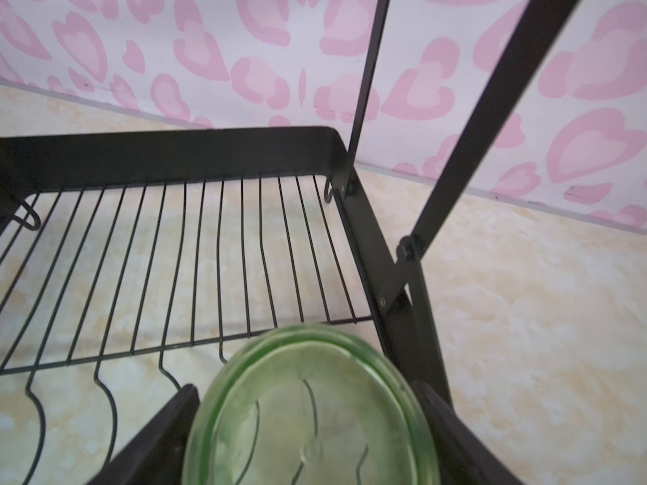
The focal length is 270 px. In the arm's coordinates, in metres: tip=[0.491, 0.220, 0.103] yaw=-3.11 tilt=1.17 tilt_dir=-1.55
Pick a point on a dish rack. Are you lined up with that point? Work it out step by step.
Dish rack: at (167, 156)
Spot straight below the gripper: (296, 436)
Gap right in the picture ~ -0.118 m
Gap up in the picture ~ 0.184 m
Picture right, in the arm's axes = (cos(yaw), sin(yaw)) = (cos(-3.11), sin(-3.11)) = (-1.000, -0.032)
Picture up, in the arm's axes = (-sin(yaw), cos(yaw)) = (0.032, -1.000)
Move = gap right * picture right + gap up * picture up = -0.118 * (-1.000, -0.032) + 0.184 * (0.032, -1.000) = (0.124, -0.180) m
Goal = tip + move = (0.491, 0.220) + (0.124, -0.180) = (0.615, 0.040) m
Distance to move = sqrt(0.124**2 + (-0.180)**2) = 0.219 m
Lined up (within 0.02 m)? 0.219 >= 0.02, so no
